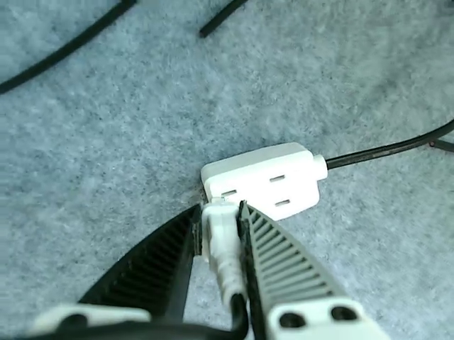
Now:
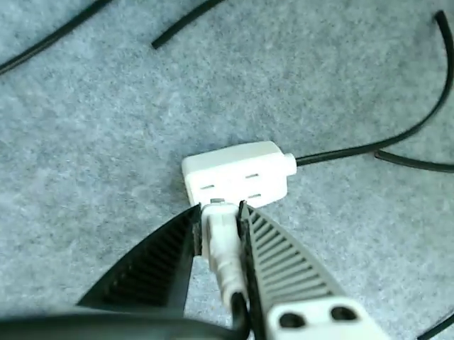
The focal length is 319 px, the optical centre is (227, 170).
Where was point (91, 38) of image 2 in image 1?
[135, 28]
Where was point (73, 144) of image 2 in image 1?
[119, 149]
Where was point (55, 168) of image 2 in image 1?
[100, 178]
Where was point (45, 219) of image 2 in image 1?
[88, 235]
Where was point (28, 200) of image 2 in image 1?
[72, 215]
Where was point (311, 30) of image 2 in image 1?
[363, 9]
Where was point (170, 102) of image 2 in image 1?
[220, 96]
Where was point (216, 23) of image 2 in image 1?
[265, 6]
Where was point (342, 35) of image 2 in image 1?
[394, 13]
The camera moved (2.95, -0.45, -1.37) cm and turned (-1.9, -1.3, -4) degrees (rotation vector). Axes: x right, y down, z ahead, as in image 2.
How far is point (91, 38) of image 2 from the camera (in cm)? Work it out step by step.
In image 1: (135, 28)
Lens distortion: small
Corrected for the turn = (135, 28) rotated by (1.9, 1.3, 4) degrees = (152, 10)
Parallax in x = 152 - 91 = 61 px
Pixels from centre = 152 - 227 = -75 px
Depth = (focal length * move right - pixels from centre * move ahead) / parallax = (319 * 2.95 - (-75) * (-1.37)) / 61 = (941.05 - 102.75) / 61 = 838.3 / 61 = 13.7 cm
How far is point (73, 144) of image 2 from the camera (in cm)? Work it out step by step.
In image 1: (119, 149)
Lens distortion: small
Corrected for the turn = (119, 149) rotated by (1.9, 1.3, 4) degrees = (129, 131)
Parallax in x = 129 - 73 = 56 px
Pixels from centre = 129 - 227 = -98 px
Depth = (focal length * move right - pixels from centre * move ahead) / parallax = (319 * 2.95 - (-98) * (-1.37)) / 56 = (941.05 - 134.26) / 56 = 806.79 / 56 = 14.4 cm
